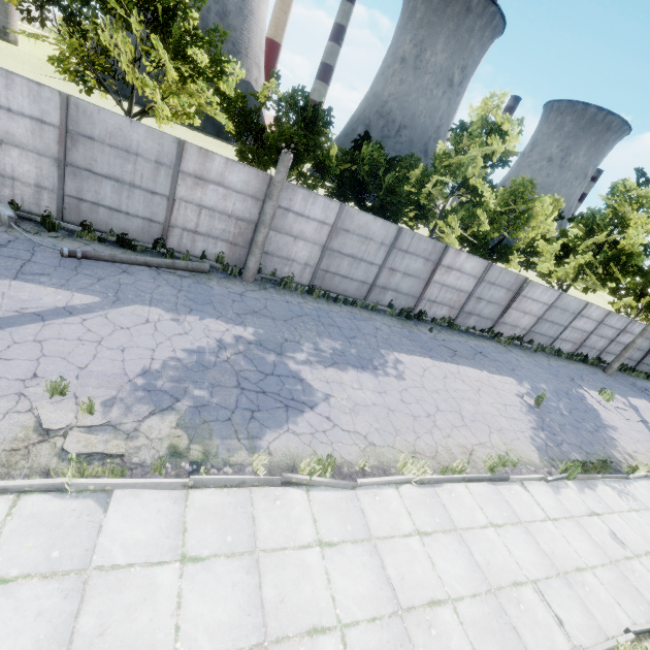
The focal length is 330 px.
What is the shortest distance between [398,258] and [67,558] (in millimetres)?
14160

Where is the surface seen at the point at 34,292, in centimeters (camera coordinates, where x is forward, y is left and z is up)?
(749, 654, 73)

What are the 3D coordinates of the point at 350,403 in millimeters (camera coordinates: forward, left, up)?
(8487, -657, -2033)

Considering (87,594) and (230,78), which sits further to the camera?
(230,78)

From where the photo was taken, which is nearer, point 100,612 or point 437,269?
point 100,612

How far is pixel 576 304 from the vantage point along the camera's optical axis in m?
20.0

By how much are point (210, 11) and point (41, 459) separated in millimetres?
76035

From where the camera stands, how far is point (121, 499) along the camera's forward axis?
4.56m

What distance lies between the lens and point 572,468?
947 cm

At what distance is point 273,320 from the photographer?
35.1 feet

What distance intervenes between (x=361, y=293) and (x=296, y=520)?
11341 millimetres

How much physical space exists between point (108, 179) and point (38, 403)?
816 centimetres

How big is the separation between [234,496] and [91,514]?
1.88 meters

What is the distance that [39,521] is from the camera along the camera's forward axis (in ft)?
13.3

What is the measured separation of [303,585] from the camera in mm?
4568

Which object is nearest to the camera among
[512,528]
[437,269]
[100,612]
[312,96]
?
[100,612]

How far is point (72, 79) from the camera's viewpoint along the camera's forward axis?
43.2 ft

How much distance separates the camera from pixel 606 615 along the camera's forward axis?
6.03 meters

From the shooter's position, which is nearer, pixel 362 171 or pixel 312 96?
pixel 362 171

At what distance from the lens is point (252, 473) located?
18.8 ft

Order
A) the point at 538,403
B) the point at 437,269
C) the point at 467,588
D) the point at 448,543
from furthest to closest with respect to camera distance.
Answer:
the point at 437,269 → the point at 538,403 → the point at 448,543 → the point at 467,588

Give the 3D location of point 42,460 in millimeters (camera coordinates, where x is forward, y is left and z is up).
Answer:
(4649, 3946, -1900)

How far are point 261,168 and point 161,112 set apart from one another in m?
4.44
